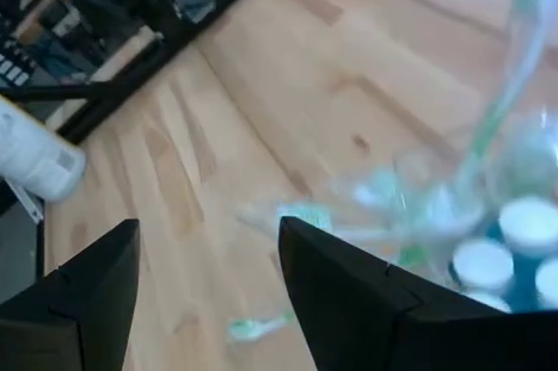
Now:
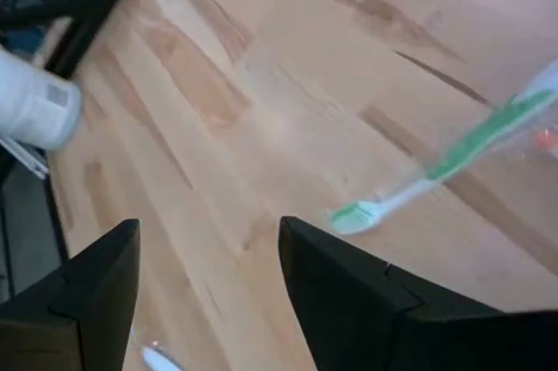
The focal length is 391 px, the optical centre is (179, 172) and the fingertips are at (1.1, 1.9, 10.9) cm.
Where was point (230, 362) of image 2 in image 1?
out of view
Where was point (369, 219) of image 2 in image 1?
[254, 332]
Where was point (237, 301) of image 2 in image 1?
[159, 370]
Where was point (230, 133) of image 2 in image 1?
[186, 237]
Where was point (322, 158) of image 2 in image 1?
[238, 279]
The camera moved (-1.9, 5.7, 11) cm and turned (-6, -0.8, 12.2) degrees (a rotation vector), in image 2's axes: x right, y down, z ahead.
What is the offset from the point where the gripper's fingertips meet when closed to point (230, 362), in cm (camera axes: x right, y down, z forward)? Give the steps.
Match in image 1: out of view, so can't triangulate
Estimated depth ≈ 26.9 cm
Right of the camera = (x - centre x) · depth / focal length = (230 - 179) · 26.9 / 391 = 3.5 cm
Down from the camera = (y - centre y) · depth / focal length = (362 - 172) · 26.9 / 391 = 13.1 cm
Offset = (right, down, depth) - fingertips = (3.5, 13.1, 26.9) - (1.1, 1.9, 10.9) = (2.4, 11.2, 16.0) cm
Between the fingers? no
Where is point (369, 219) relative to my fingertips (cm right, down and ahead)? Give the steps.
Match in image 1: (254, 332)
Lens distortion: small
Corrected for the turn = (254, 332) rotated by (6, 0.8, -12.2) degrees = (284, 268)
Disparity in x = 284 - 369 = -85 px
Pixels from centre = 284 - 179 = 105 px
Depth = (focal length · move right - pixels from centre · move ahead) / disparity = (391 · (-1.9) - 105 · 11) / (-85) = (-742.9 - 1155) / (-85) = -1897.9 / (-85) = 22.3 cm
Right of the camera = (x - centre x) · depth / focal length = (369 - 179) · 22.3 / 391 = 10.8 cm
Down from the camera = (y - centre y) · depth / focal length = (219 - 172) · 22.3 / 391 = 2.7 cm
Offset = (right, down, depth) - fingertips = (10.8, 2.7, 22.3) - (1.1, 1.9, 10.9) = (9.7, 0.8, 11.4) cm
Between the fingers? no
